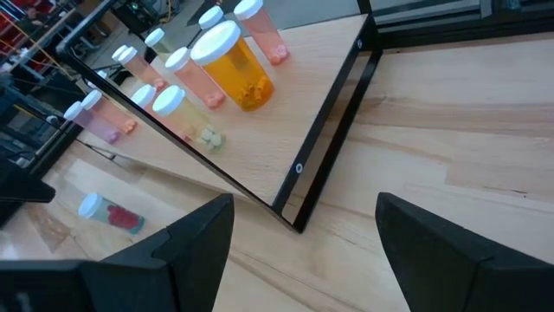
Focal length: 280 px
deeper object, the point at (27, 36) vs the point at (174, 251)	point at (27, 36)
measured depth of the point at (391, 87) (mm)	251
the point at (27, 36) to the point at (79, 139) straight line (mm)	1715
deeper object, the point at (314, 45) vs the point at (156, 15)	point at (156, 15)
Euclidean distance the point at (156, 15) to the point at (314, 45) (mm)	2126
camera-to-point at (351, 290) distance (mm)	182
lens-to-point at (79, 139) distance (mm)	523
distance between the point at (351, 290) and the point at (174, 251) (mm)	152
